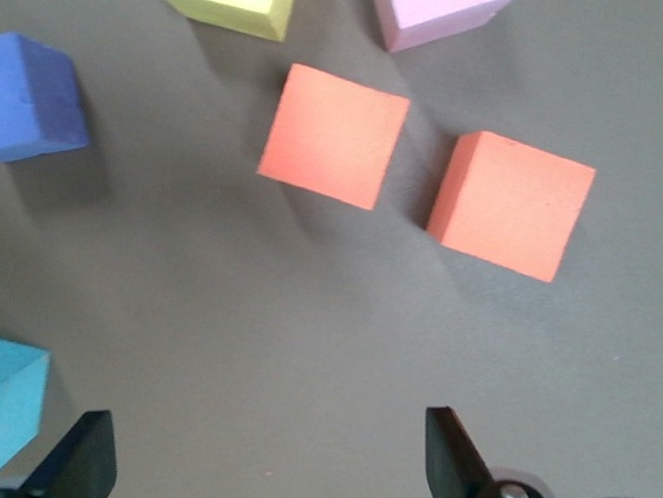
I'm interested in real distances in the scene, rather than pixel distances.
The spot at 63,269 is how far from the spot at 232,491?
around 18.6 centimeters

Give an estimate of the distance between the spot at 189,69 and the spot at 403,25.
around 13.8 centimeters

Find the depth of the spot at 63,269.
around 33.9 centimeters

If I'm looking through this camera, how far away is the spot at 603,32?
around 31.2 centimeters

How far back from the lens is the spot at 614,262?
around 33.3 centimeters

